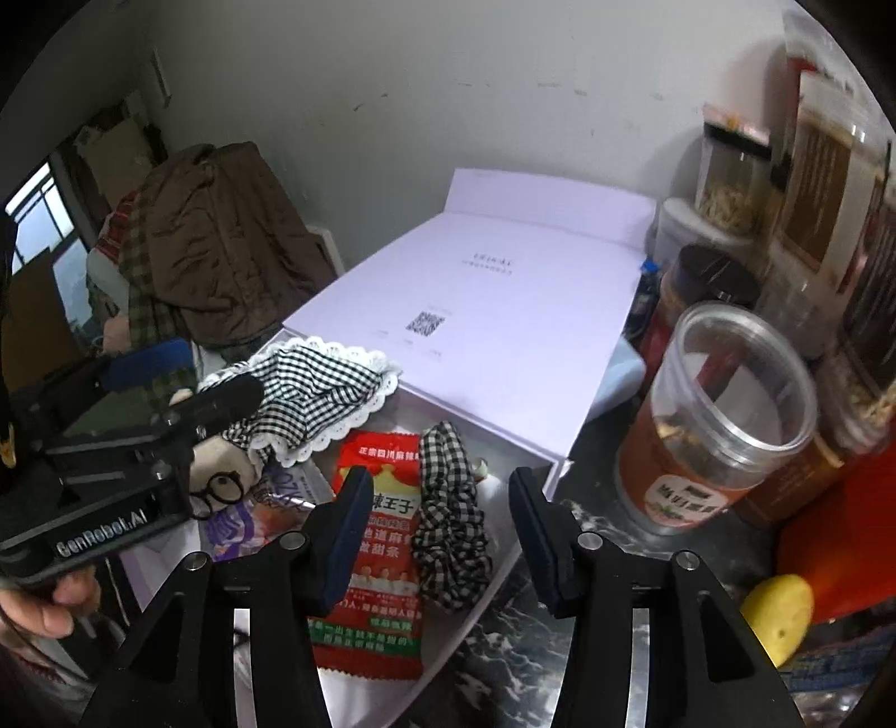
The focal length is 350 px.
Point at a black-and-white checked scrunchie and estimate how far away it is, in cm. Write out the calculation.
Location: (451, 516)
Edges: (418, 522), (483, 511)
Size in the image = sqrt((483 - 418)**2 + (522 - 511)**2) = 66 px
True size ~ 2.8 cm
Depth = focal length * true size / size in the image = 350 * 2.8 / 66 = 14.8 cm
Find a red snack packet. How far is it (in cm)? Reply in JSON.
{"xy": [376, 555], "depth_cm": 14.1}
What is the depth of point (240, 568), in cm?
6.5
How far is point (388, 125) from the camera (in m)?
0.38
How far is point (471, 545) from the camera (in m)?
0.13
